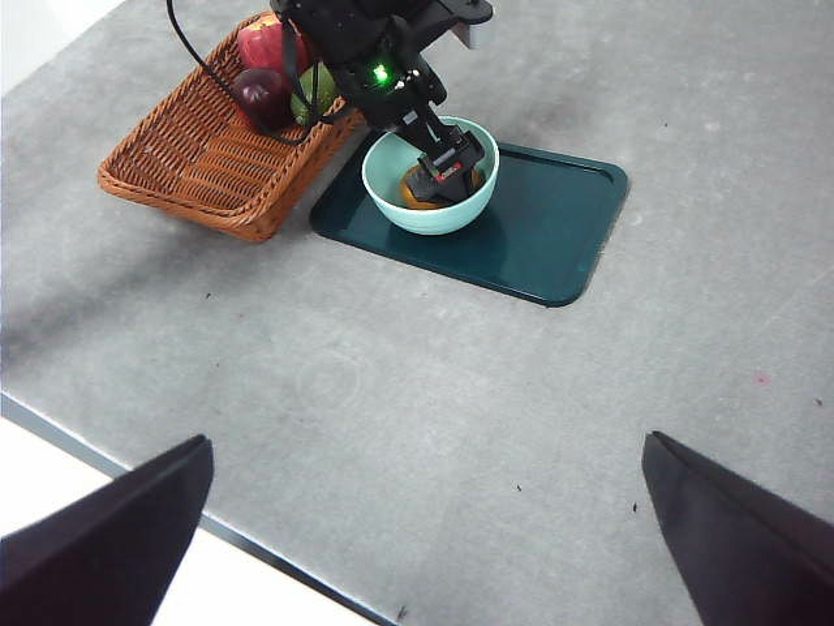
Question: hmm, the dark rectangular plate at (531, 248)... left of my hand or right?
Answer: Right

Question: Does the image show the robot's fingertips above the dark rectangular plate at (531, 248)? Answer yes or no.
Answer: No

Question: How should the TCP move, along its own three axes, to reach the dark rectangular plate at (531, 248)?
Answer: 0.089m to the right, 0.060m down, 0.385m forward

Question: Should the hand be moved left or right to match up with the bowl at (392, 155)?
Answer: Left

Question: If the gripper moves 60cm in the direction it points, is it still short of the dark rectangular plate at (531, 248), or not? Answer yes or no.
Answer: No

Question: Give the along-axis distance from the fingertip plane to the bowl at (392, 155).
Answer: 0.435m

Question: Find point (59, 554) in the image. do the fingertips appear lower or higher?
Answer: Higher

